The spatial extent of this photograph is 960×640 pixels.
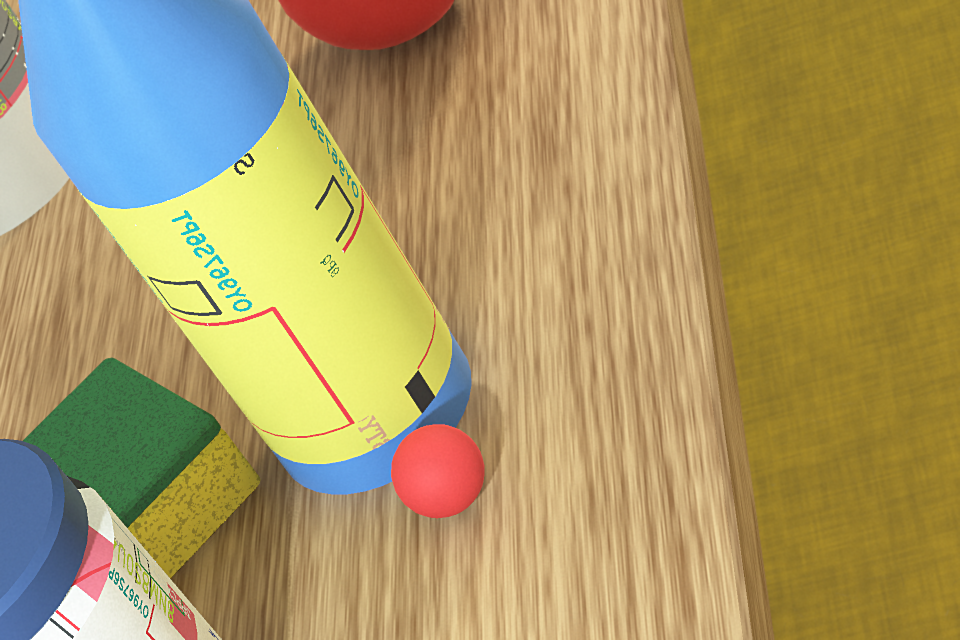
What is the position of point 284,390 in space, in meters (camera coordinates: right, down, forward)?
(-0.055, 0.020, 0.570)

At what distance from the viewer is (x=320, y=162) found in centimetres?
54.3

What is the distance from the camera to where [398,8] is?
0.717 metres

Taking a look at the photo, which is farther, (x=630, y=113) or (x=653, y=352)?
(x=630, y=113)

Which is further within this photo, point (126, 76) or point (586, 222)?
point (586, 222)

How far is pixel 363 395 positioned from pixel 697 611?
4.63 inches

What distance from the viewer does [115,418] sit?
617 mm

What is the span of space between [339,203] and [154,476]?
10.5 centimetres

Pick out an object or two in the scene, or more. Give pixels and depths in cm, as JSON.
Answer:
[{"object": "ball", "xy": [437, 471], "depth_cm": 56.2}]

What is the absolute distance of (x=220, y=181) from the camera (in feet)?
1.705

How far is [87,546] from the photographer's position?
0.483 metres

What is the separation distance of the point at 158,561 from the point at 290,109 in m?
0.152

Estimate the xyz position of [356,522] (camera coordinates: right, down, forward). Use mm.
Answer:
(-36, 60, 593)

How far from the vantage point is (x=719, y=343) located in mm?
599

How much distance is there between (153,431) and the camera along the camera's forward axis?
0.606 meters

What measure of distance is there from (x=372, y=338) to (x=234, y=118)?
0.085 m

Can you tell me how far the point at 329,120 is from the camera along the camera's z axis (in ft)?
2.425

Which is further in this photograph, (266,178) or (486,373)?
(486,373)
